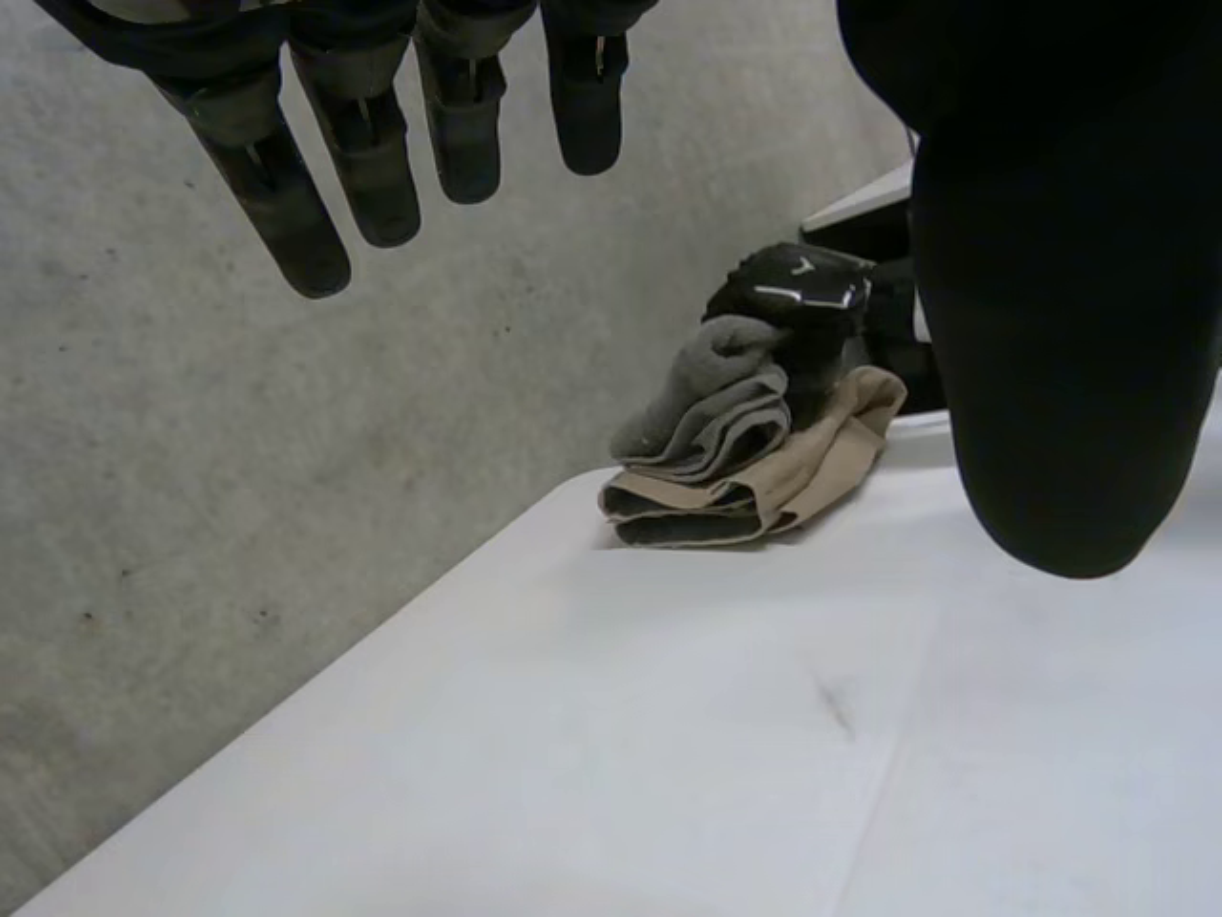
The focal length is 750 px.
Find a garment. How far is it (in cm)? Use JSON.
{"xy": [825, 459], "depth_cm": 57.9}
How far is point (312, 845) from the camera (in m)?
0.446
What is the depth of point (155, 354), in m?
0.627
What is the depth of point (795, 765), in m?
0.360
